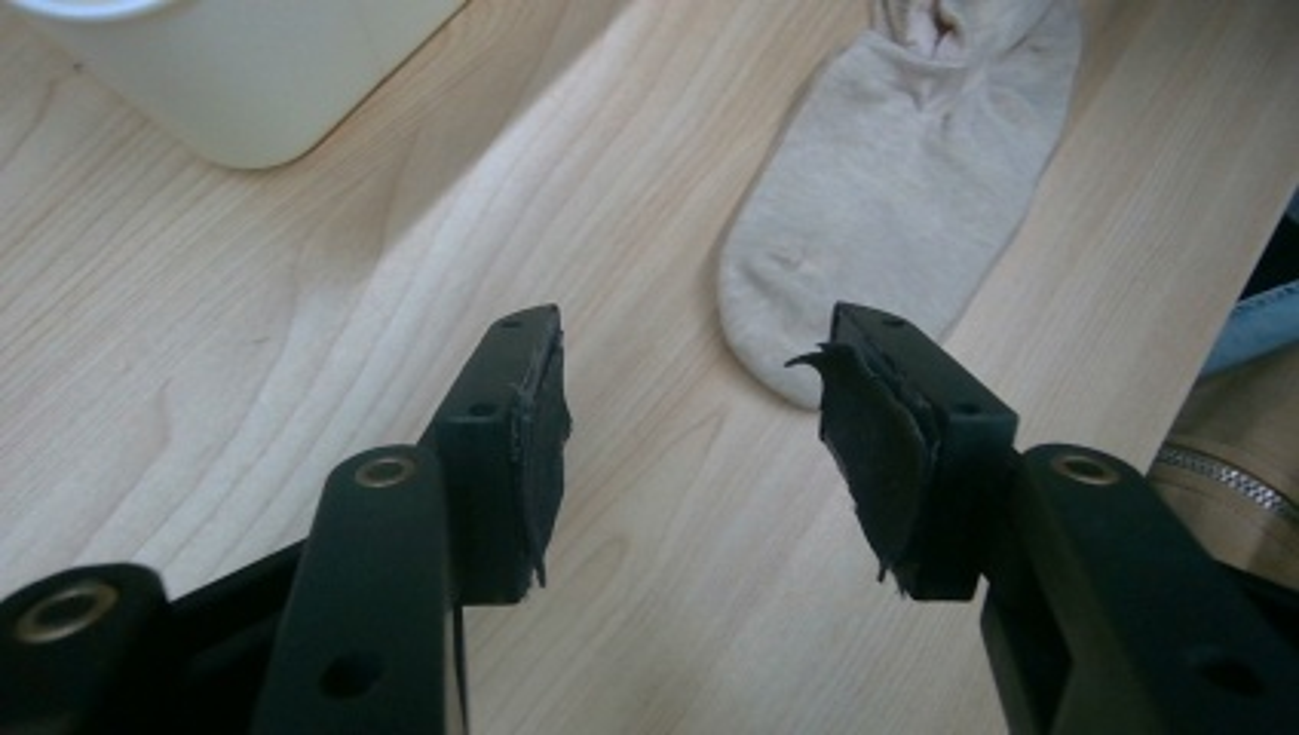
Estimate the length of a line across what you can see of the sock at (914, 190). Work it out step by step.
True size ≈ 8.7 cm
Opposite edges: (790, 120), (1006, 243)
Size in the image = √((1006 - 790)² + (243 - 120)²) = 249 px
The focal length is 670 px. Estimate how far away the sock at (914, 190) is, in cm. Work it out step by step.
Distance from the camera = focal length × true size / size in the image = 670 × 8.7 / 249 = 23.4 cm
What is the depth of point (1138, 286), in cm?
23.4
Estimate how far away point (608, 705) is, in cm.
18.6
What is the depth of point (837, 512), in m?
0.204
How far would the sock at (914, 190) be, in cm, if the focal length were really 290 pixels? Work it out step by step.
Distance from the camera = focal length × true size / size in the image = 290 × 8.7 / 249 = 10.1 cm
